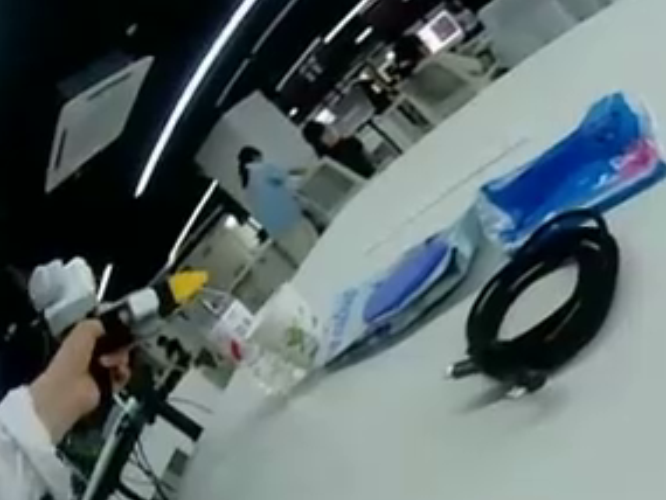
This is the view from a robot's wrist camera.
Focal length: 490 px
Is point [515, 22] at less than 0.9 metres from the camera?
No
Which one is deeper in the image, point [419, 445] or point [127, 82]?
point [127, 82]
what depth is point [316, 54] at
[m]
3.74
For this image, determine the depth of point [321, 183]. [m]
3.43
Is it point [106, 122] or point [244, 122] that's closer to the camera?
point [106, 122]
Work out how far point [419, 445] is from point [515, 22]. [m]
1.68
